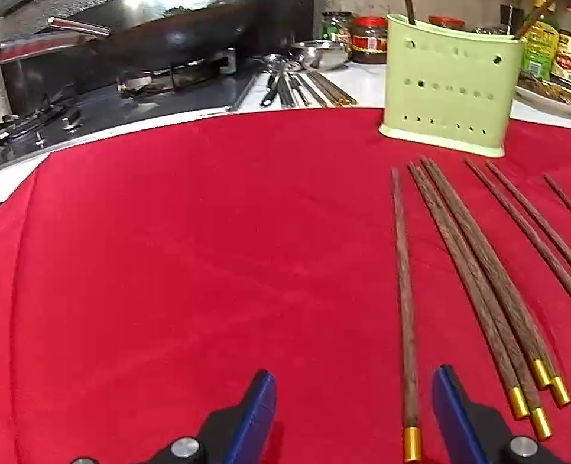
Depth of the point at [194, 432] from the viewer (centimeters)?
about 14.5 centimeters

Find the difference in distance from the camera, the point at [268, 12] versus the point at [417, 114]. (in centimeters)
about 40.0 centimeters

Camera distance of the point at [81, 377] (centimeters)?
about 17.4 centimeters

Can you tell how much farther the camera is from the point at [394, 87] than from the point at [551, 240] (centimeters)?
about 12.8 centimeters

